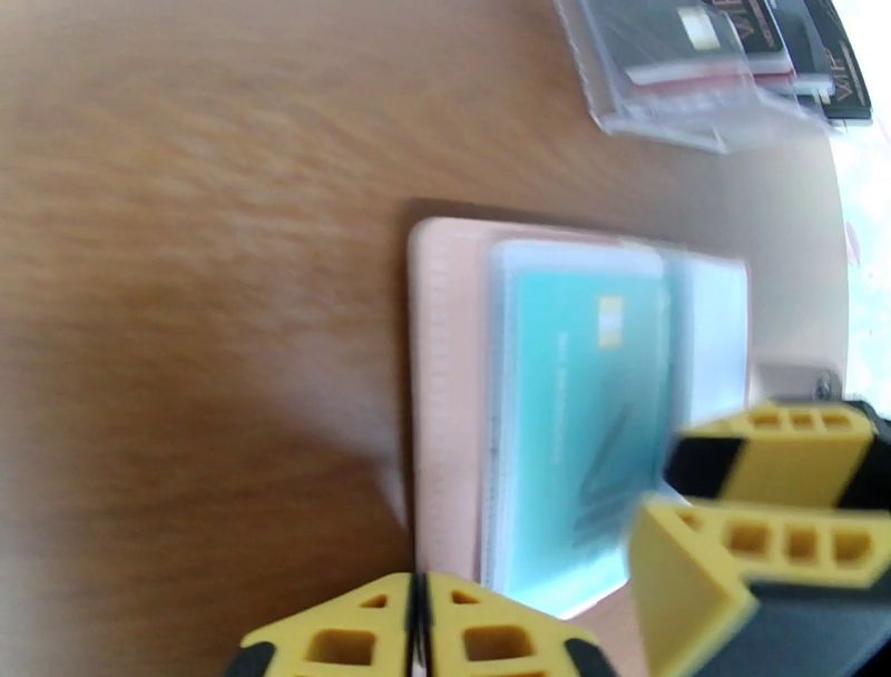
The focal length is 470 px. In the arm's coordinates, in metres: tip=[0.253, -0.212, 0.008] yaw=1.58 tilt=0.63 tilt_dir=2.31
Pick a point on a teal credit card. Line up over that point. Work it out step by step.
Teal credit card: pixel (583, 327)
Going straight down, the gripper lands at: (431, 575)
Gap right in the picture ≈ 0.035 m
Gap up in the picture ≈ 0.052 m
Picture right, in the arm's axes = (cos(yaw), sin(yaw)) = (cos(1.58), sin(1.58)) = (-0.009, 1.000)
Picture up, in the arm's axes = (-sin(yaw), cos(yaw)) = (-1.000, -0.009)
Move = gap right × picture right + gap up × picture up = 0.035 × (-0.009, 1.000) + 0.052 × (-1.000, -0.009) = (-0.052, 0.035) m
New position = tip + move = (0.253, -0.212) + (-0.052, 0.035) = (0.201, -0.177) m
Length of the move = √((-0.052)² + 0.035²) = 0.063 m
Lined up already (within 0.02 m)? 0.063 ≥ 0.02, so no
